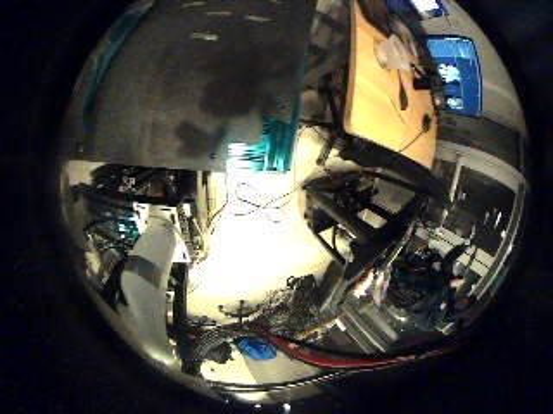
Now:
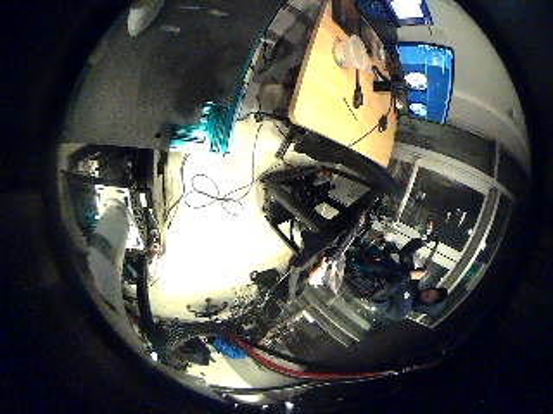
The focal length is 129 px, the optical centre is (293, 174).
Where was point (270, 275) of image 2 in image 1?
[307, 281]
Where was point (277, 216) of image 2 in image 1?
[320, 223]
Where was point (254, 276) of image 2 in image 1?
[291, 281]
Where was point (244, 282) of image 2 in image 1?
[280, 285]
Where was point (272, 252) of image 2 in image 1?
[310, 258]
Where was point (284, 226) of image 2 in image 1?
[327, 234]
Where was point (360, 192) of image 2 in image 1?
[403, 196]
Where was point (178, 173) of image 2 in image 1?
[222, 182]
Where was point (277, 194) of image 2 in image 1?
[321, 201]
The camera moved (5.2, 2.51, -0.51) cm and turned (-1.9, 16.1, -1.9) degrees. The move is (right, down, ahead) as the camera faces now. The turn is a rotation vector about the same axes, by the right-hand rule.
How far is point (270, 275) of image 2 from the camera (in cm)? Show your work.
In image 1: (307, 281)
Lens distortion: too large to triangulate
Depth by eye: about 165.1 cm
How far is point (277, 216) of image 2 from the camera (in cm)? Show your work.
In image 1: (320, 223)
Lens distortion: small
Without the rotation = (320, 223) rotated by (1.9, -16.1, 1.9) degrees = (282, 218)
Shift in x = 282 - 277 = 5 px, too small to triangulate
Depth by eye: about 115.0 cm
